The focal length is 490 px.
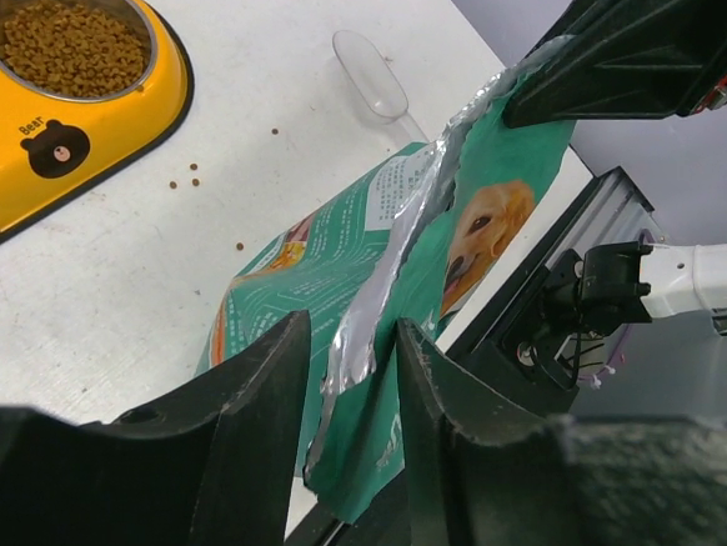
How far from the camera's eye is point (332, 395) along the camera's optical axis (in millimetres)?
132

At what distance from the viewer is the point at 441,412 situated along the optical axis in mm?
77

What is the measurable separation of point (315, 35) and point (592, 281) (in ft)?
1.445

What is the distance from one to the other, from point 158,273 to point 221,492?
0.426 metres

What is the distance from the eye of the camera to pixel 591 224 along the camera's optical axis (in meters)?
0.719

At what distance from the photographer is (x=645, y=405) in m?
0.665

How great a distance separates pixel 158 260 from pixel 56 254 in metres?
0.082

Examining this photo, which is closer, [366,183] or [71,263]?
[366,183]

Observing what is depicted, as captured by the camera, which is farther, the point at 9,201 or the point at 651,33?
the point at 9,201

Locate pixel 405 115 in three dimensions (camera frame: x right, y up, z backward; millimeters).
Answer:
(54, 202, -629)

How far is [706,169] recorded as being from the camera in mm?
689

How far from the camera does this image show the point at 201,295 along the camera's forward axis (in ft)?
1.531

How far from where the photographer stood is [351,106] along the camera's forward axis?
0.599 metres

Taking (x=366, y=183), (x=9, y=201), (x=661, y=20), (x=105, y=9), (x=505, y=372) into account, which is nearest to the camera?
(x=661, y=20)

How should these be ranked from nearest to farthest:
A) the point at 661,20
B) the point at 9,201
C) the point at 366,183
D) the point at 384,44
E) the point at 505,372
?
1. the point at 661,20
2. the point at 366,183
3. the point at 9,201
4. the point at 505,372
5. the point at 384,44

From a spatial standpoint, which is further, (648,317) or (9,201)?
(648,317)

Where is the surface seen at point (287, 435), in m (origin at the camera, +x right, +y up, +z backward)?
(-0.018, -0.039, -0.117)

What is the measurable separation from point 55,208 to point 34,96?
0.094 meters

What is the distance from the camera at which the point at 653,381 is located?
68.4cm

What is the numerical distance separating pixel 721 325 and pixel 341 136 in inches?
26.58

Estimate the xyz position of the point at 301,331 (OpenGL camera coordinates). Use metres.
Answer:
(-0.017, -0.016, -0.136)

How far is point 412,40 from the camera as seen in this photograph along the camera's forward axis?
0.674 metres

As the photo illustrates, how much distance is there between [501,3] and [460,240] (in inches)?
24.83
